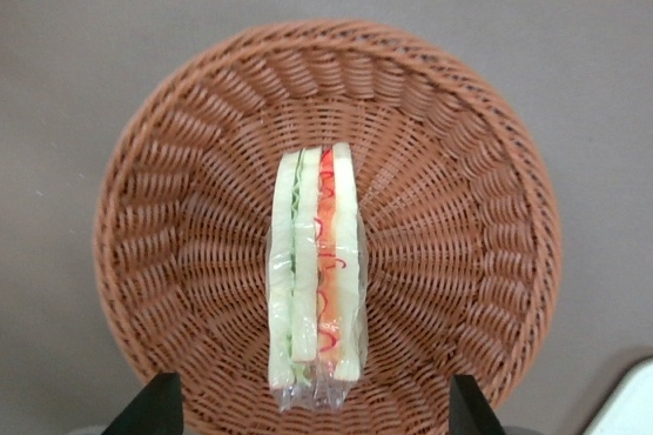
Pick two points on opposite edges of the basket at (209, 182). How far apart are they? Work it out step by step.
True size ~ 28.8 cm
Edges: (161, 85), (497, 406)
Size in pixels = sqrt((497 - 161)**2 + (406 - 85)**2) = 465 px
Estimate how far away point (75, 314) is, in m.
0.35
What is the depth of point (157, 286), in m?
0.32
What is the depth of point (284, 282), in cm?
24.0
